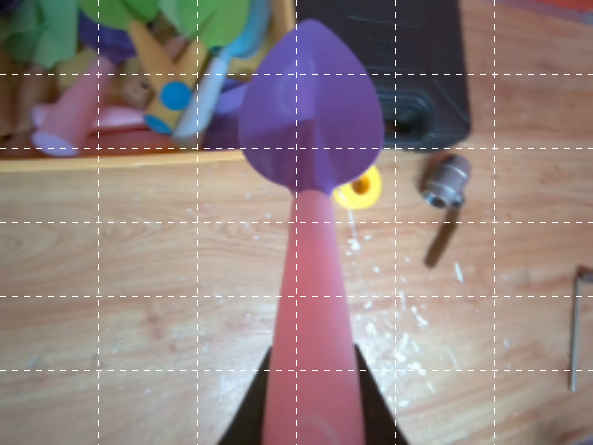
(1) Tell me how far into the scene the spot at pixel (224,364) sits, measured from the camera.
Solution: 292 mm
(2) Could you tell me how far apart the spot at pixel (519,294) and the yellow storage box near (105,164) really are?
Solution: 563 mm
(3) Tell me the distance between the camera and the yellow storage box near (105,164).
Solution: 206 mm
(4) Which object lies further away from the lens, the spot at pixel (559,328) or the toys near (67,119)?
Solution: the spot at pixel (559,328)
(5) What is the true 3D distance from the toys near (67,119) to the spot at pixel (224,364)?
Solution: 260 mm
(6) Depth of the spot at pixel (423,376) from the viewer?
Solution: 344 mm
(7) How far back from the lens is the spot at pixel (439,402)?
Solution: 349 mm
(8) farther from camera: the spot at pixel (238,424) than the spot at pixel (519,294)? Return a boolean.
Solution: false
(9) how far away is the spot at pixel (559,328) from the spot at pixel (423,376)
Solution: 279 mm
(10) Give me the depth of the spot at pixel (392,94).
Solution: 270 mm
